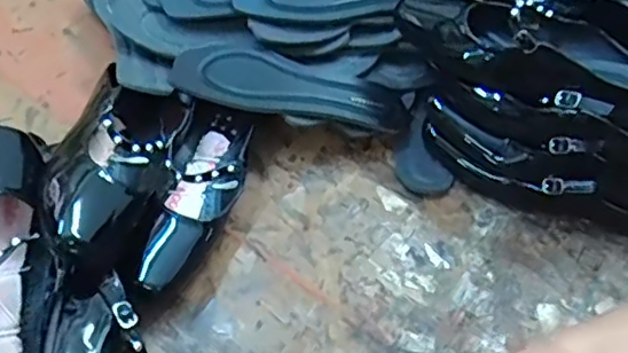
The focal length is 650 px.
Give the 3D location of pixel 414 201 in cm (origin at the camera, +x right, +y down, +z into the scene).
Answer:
(9.3, 2.3, 60.3)

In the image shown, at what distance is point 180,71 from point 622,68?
393mm

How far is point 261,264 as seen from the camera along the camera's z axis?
21.92 inches

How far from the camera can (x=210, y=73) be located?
2.014 feet

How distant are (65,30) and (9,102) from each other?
101mm

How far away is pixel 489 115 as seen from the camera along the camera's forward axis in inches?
22.37

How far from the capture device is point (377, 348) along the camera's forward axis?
520 mm

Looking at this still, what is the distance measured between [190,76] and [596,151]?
1.196ft

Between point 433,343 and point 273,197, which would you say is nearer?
point 433,343

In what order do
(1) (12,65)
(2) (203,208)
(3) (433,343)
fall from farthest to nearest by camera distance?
(1) (12,65) > (2) (203,208) > (3) (433,343)

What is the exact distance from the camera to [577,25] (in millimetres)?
550

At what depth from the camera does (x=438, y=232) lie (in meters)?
0.590

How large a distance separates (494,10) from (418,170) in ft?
0.528

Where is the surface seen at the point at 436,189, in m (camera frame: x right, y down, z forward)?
(0.112, 0.012, 0.599)

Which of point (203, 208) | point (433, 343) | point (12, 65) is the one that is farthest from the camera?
point (12, 65)

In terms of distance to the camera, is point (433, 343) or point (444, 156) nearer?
point (433, 343)

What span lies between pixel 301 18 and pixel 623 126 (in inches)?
12.06

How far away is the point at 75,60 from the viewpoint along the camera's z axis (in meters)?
0.671

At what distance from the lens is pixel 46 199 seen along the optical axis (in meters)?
0.495

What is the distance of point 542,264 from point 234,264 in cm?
26.9

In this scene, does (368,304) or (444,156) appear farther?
(444,156)

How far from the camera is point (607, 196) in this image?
56.2 cm

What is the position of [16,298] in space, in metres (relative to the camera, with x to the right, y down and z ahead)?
(-0.225, 0.092, 0.493)
